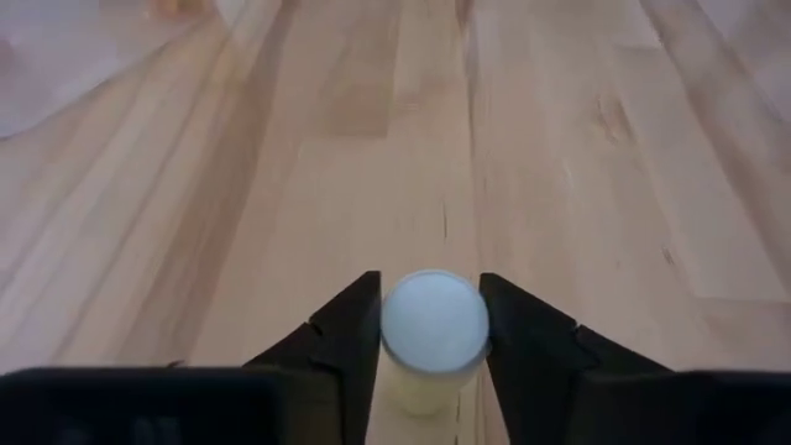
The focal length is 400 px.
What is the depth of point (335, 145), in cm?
22.2
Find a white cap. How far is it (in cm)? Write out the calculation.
Pixel: (435, 317)
Opposite edges: (434, 270), (434, 372)
Size in pixels = 372 - 270 = 102 px
Actual size ≈ 2.5 cm
Distance from the camera = focal length · actual size / size in pixels = 400 · 2.5 / 102 = 9.8 cm
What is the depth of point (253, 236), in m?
0.19
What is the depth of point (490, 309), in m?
0.09
